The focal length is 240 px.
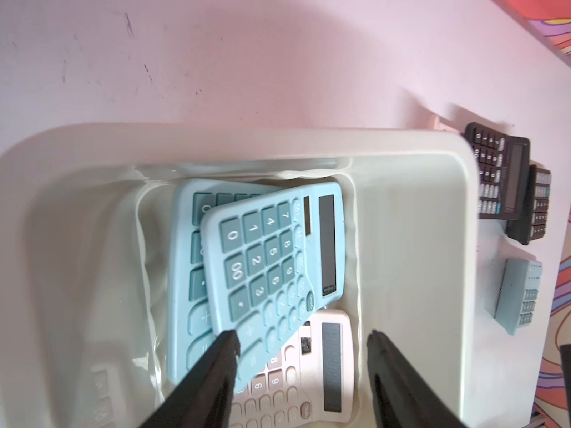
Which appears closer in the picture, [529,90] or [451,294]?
[451,294]

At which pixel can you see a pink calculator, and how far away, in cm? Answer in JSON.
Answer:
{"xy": [327, 370], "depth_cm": 25.2}

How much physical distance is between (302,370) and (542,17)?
64.5cm

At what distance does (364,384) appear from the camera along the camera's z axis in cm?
25.8

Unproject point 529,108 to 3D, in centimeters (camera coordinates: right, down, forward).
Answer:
(42.8, -17.3, 38.7)

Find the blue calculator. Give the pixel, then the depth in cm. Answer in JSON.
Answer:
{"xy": [272, 251], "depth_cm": 18.2}

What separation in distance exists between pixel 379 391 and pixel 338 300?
0.191 metres

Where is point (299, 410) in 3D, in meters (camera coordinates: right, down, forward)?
(0.016, 0.192, 0.253)

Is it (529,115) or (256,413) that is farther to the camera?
(529,115)

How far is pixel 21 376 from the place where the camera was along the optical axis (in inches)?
3.56

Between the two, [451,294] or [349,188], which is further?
[349,188]

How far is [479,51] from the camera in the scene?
12.90 inches

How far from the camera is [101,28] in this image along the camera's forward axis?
0.185 meters

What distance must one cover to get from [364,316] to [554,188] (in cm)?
51.4

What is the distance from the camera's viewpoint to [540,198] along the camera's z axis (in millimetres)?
388

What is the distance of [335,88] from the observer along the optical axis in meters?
0.253

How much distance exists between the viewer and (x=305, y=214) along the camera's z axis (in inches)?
8.26

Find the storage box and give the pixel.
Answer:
[413,259]

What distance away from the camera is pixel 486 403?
1.417ft

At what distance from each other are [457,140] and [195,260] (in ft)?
0.599
